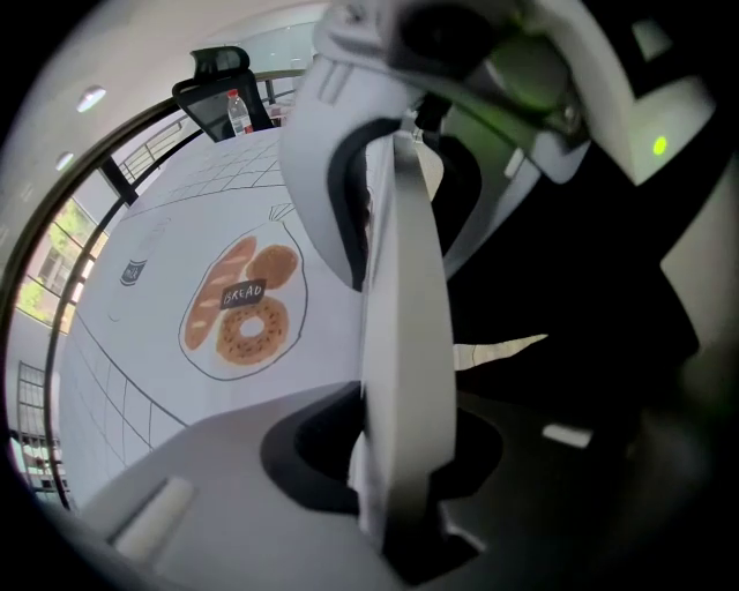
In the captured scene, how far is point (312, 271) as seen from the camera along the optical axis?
0.148 metres

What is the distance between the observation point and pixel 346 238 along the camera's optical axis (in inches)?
3.09

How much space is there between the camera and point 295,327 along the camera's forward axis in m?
0.126

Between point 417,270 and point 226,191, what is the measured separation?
1.060 ft

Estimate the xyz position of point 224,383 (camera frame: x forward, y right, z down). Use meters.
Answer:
(0.100, -0.114, 0.068)

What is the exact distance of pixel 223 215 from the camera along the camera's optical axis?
0.580ft

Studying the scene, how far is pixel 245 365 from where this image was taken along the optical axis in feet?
0.357

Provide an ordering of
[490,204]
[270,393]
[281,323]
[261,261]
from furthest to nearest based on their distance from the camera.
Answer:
[261,261] → [281,323] → [270,393] → [490,204]

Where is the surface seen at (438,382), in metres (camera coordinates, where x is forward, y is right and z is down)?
(0.052, 0.021, 0.029)

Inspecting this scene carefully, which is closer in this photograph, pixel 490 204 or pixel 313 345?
pixel 490 204

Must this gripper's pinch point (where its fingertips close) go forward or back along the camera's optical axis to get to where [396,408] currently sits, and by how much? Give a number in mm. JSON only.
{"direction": "back", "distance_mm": 62}

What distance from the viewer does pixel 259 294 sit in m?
0.134

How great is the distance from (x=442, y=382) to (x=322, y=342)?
9.4cm

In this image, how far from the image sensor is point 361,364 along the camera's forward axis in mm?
115

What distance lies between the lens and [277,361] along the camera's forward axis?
113 mm

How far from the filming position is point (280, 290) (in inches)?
5.43

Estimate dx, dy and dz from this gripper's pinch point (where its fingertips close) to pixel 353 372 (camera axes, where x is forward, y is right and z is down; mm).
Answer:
(6, -22, 1)

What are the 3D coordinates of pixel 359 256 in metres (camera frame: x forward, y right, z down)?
(0.087, -0.007, -0.020)

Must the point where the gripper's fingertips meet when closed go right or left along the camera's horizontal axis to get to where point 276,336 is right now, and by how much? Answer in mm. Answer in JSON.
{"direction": "left", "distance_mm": 82}

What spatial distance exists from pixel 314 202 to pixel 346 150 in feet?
0.081

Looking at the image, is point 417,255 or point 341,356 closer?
point 417,255

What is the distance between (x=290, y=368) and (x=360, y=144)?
0.135 meters

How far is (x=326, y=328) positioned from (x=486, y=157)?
5.31 inches

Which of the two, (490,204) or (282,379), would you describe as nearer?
(490,204)

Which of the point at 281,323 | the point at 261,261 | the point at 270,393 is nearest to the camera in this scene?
the point at 270,393

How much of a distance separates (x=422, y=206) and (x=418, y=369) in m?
0.080

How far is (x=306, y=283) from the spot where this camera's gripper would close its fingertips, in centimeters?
9.7
